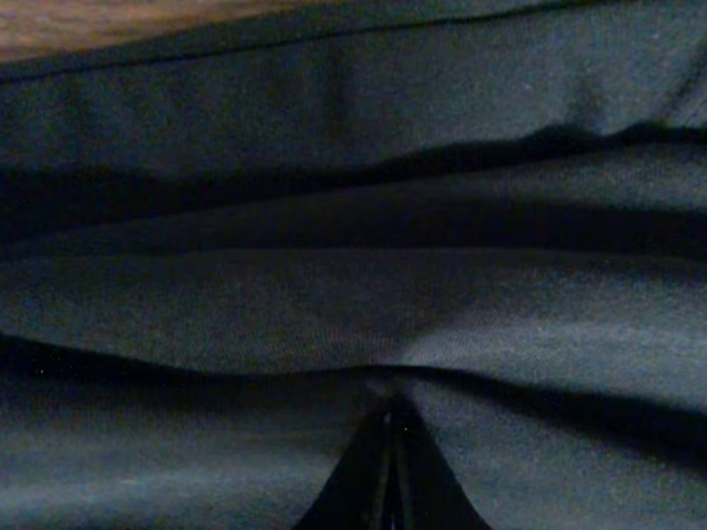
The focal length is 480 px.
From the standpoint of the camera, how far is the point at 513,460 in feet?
0.335

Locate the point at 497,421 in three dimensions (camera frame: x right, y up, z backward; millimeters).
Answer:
(31, -34, -101)

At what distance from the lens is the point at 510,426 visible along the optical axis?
101mm

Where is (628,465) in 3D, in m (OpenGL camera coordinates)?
(0.060, -0.044, -0.099)

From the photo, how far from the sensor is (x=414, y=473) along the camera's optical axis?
0.218ft

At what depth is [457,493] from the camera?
0.061 meters

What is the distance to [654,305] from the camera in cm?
8.7

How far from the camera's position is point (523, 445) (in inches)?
3.97

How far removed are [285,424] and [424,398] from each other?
0.032m

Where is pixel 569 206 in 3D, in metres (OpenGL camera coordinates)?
(0.045, 0.012, -0.097)

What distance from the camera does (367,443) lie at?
7.7 cm

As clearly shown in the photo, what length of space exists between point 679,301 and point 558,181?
0.107 ft

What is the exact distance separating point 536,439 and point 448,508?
0.052 metres

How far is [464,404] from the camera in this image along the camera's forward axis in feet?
0.335

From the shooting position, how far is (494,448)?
10.2 centimetres
